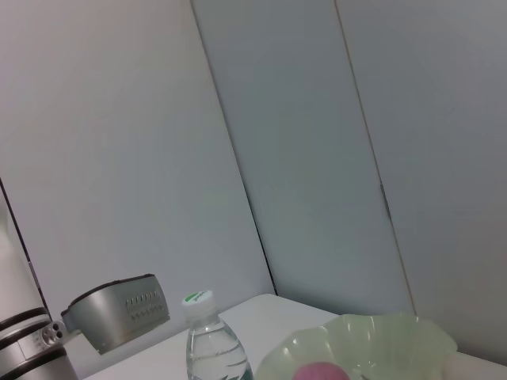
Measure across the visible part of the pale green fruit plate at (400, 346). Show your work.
Actual span ~ 21.2 cm
Edge pixels: (276, 346), (456, 346)
Span in pixels = 456 - 276 = 180 px
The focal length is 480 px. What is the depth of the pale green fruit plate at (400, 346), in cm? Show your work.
Depth = focal length * actual span / span in pixels = 480 * 21.2 / 180 = 56.5 cm
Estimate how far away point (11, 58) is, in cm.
76.0
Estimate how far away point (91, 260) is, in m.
0.818
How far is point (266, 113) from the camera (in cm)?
80.6
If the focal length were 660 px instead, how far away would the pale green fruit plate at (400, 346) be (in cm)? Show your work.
Depth = focal length * actual span / span in pixels = 660 * 21.2 / 180 = 77.7 cm
